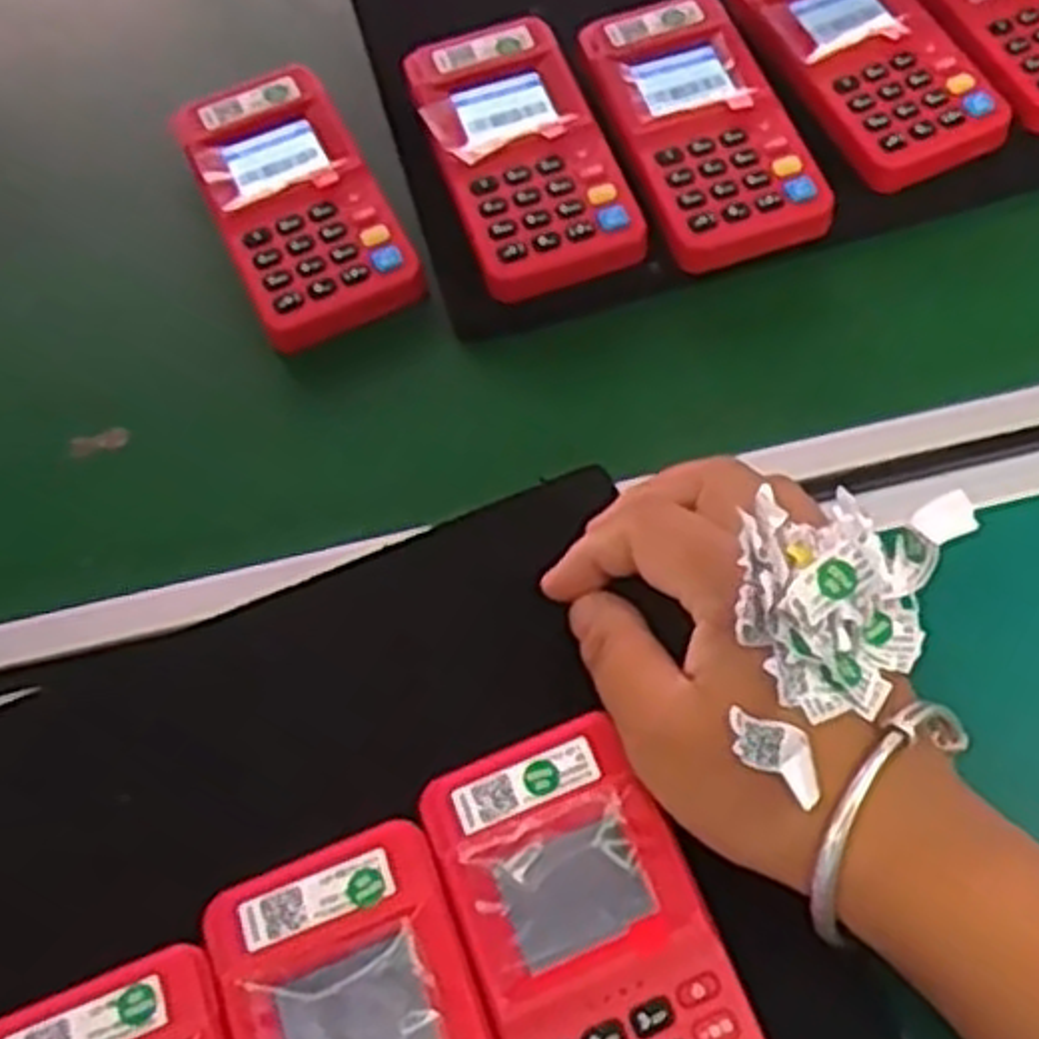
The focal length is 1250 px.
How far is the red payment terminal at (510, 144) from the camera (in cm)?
47.5
